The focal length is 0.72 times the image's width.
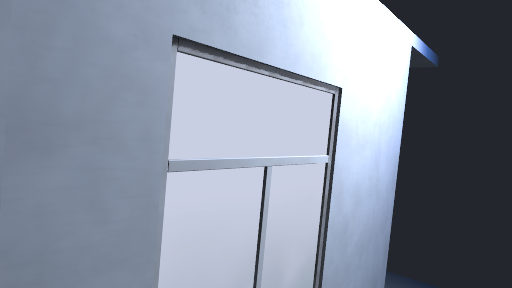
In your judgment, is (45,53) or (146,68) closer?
(45,53)

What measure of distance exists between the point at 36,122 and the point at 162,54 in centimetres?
39.4

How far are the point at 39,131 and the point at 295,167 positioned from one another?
120.1cm

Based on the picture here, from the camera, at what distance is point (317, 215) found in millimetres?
2060

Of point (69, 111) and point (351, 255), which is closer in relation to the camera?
point (69, 111)

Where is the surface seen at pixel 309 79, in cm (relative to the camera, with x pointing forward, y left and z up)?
(180.2, -25.9, 31.3)

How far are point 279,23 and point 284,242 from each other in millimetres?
1015

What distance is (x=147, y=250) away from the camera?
43.82 inches

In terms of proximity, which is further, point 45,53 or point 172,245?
point 172,245

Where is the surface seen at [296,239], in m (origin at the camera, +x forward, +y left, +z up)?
(1.901, -0.207, -0.488)

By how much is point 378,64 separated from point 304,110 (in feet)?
3.013

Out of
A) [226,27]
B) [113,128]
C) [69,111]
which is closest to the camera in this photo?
[69,111]

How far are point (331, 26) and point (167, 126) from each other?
3.677ft

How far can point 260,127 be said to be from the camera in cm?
155.6

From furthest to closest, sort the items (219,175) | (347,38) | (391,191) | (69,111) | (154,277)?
(391,191), (347,38), (219,175), (154,277), (69,111)

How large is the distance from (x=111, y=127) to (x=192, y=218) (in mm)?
469

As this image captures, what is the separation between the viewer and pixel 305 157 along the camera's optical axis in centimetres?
185.2

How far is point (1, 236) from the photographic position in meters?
0.800

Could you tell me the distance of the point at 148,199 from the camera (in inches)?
43.15

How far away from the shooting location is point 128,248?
3.474 feet

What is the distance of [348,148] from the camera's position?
2210mm

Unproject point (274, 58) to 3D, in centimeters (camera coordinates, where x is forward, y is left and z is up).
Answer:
(152.1, -7.6, 35.0)

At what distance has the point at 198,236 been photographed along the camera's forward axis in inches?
52.40
